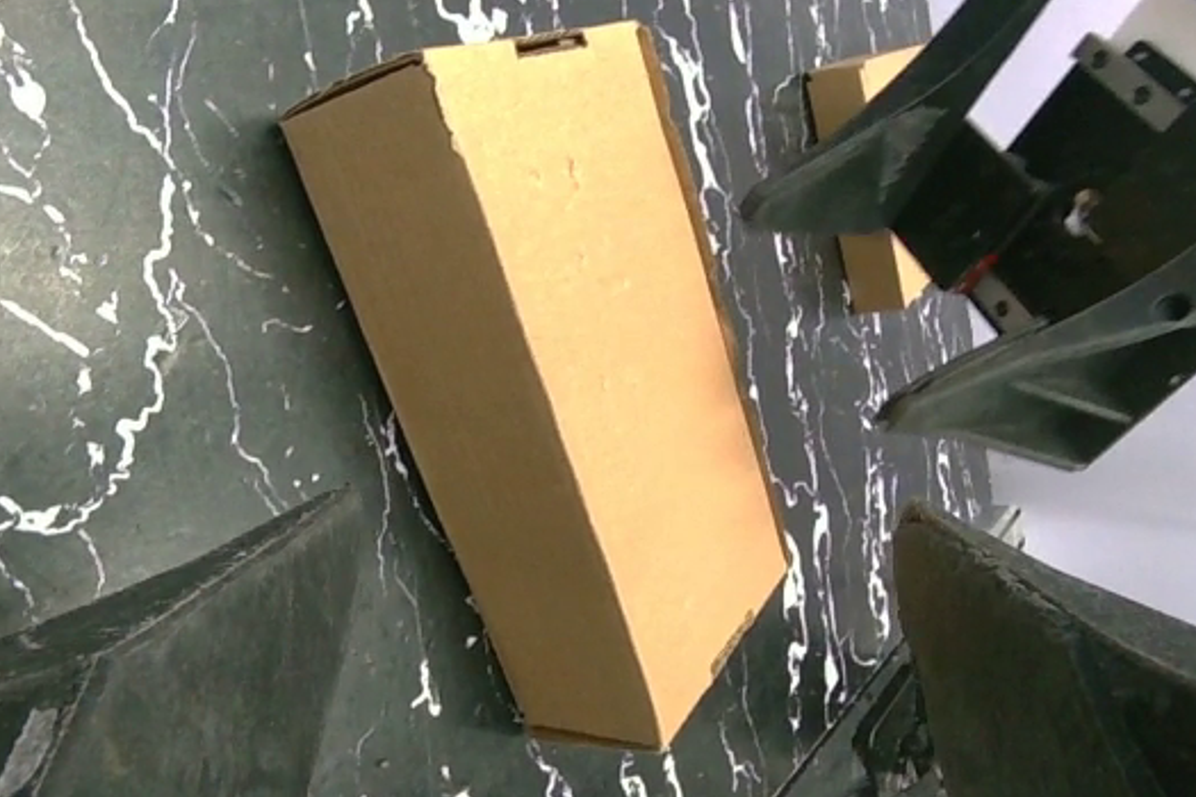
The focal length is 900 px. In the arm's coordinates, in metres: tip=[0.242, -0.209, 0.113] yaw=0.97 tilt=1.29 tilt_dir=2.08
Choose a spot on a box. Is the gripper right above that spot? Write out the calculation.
Box: at (502, 190)
Going straight down, the gripper lands at: (266, 528)
Offset right in the picture ≈ 0.015 m
Offset up in the picture ≈ 0.075 m
Picture right, in the arm's axes = (cos(yaw), sin(yaw)) = (cos(0.97), sin(0.97)) = (0.565, 0.825)
Picture up, in the arm's axes = (-sin(yaw), cos(yaw)) = (-0.825, 0.565)
Move = offset right × picture right + offset up × picture up = 0.015 × (0.565, 0.825) + 0.075 × (-0.825, 0.565) = (-0.053, 0.055) m
Target = tip + move = (0.242, -0.209) + (-0.053, 0.055) = (0.189, -0.154) m
Length of the move = √((-0.053)² + 0.055²) = 0.076 m
Lined up (within 0.02 m)? 0.076 ≥ 0.02, so no
